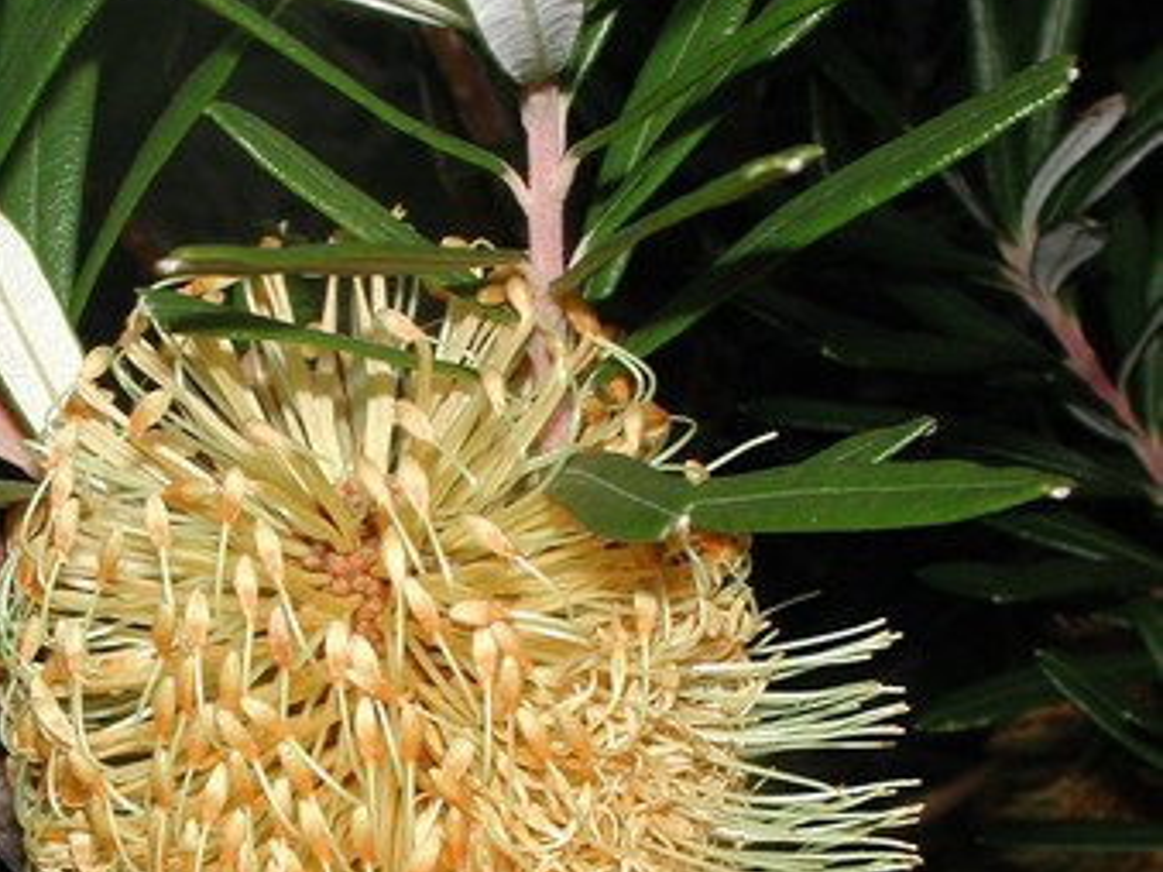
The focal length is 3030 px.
how wide would u say the plant stem near (547, 190) is
(Unit: metres) Leave out the unit. Answer: 0.004
Straight-line distance, the plant stem near (547, 190) to the narrow green leaf near (859, 193)? (Unit: metres) Leave out the unit. Answer: 0.026
